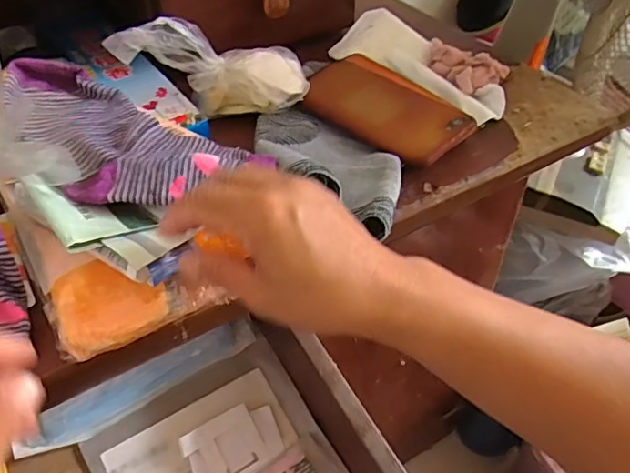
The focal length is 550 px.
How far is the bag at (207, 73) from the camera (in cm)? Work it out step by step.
Edge pixels: (102, 41), (303, 97)
Physical size ≈ 18.5 cm
Size in the image = √((303 − 102)² + (97 − 41)²) = 209 px
Distance = focal length × physical size ÷ size in the image = 550 × 18.5 ÷ 209 = 48.7 cm
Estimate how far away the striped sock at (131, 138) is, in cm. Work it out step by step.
Edge pixels: (12, 60), (236, 166)
Physical size ≈ 18.1 cm
Size in the image = √((236 − 12)² + (166 − 60)²) = 248 px
Distance = focal length × physical size ÷ size in the image = 550 × 18.1 ÷ 248 = 40.1 cm
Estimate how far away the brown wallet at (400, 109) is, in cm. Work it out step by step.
Edge pixels: (316, 72), (454, 147)
Physical size ≈ 13.5 cm
Size in the image = √((454 − 316)² + (147 − 72)²) = 157 px
Distance = focal length × physical size ÷ size in the image = 550 × 13.5 ÷ 157 = 47.3 cm
